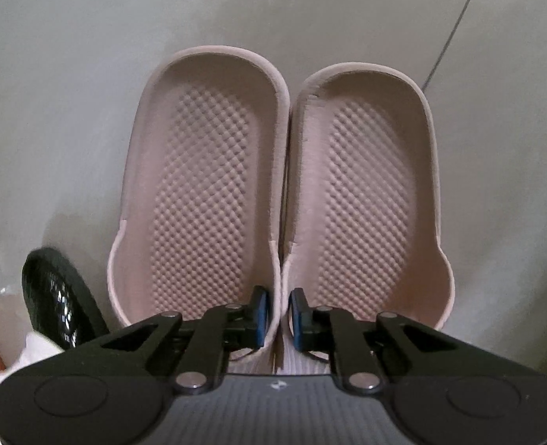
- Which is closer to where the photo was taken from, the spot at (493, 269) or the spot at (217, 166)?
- the spot at (217, 166)
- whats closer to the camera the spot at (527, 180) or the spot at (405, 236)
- the spot at (405, 236)
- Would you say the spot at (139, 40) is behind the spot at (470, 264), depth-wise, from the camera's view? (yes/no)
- no
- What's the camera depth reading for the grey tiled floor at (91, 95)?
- about 5.7 inches
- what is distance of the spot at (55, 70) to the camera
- about 5.4 inches
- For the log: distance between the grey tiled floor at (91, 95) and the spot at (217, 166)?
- about 4.2 inches
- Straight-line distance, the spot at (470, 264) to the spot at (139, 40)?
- about 10.4 inches
